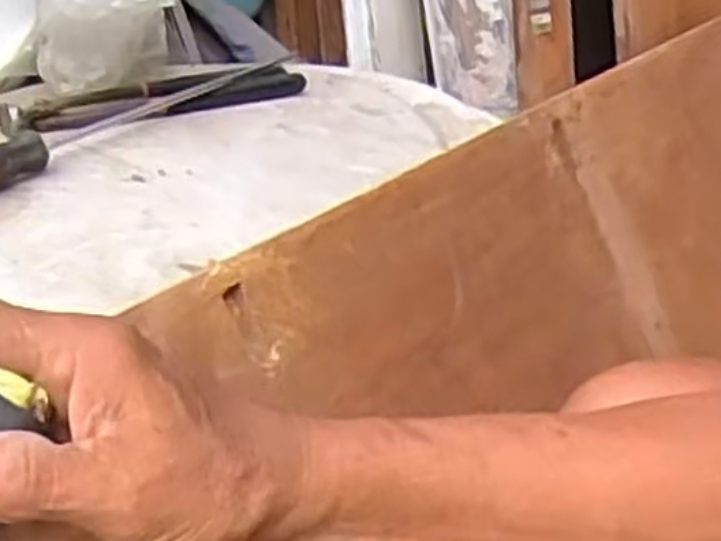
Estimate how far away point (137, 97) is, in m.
0.69
